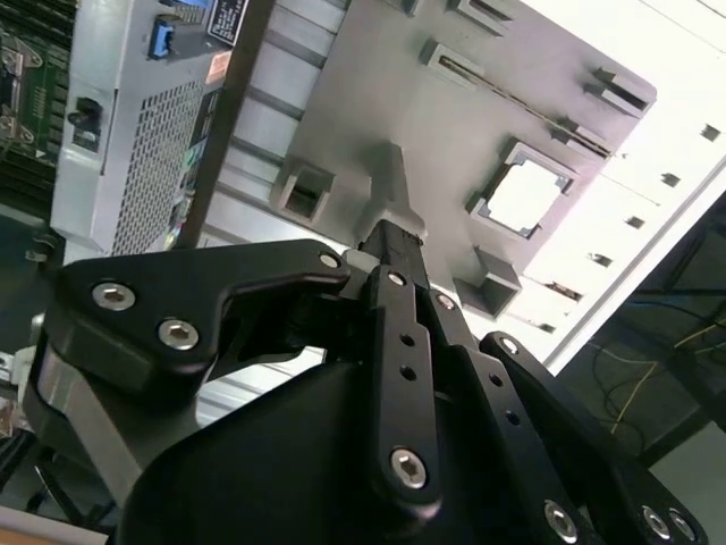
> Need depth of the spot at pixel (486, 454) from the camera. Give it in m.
about 0.077 meters
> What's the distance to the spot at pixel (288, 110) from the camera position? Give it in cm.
about 32.7 centimeters
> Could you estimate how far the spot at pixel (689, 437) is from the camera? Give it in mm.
about 1622 millimeters
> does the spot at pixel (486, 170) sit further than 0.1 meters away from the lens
yes
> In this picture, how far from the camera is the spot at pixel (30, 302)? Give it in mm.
about 287 millimeters
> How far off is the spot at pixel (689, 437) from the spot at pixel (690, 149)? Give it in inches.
about 68.8 inches
